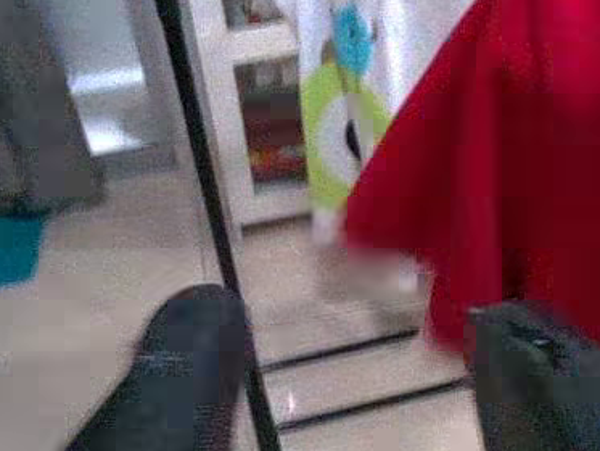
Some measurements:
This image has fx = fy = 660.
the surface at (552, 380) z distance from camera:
7.2 cm
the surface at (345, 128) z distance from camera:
90.2 cm
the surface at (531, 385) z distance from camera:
7.5 cm
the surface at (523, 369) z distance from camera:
7.8 cm
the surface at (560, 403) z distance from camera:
6.9 cm
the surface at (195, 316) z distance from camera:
8.6 cm
